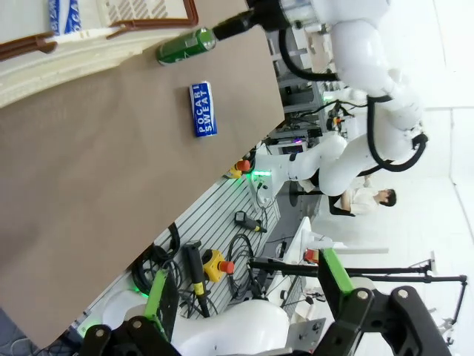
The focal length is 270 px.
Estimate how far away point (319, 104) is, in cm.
267.5
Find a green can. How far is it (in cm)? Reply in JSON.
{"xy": [188, 44], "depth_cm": 46.8}
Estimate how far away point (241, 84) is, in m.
0.85
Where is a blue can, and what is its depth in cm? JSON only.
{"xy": [201, 96], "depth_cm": 60.8}
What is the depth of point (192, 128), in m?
0.64
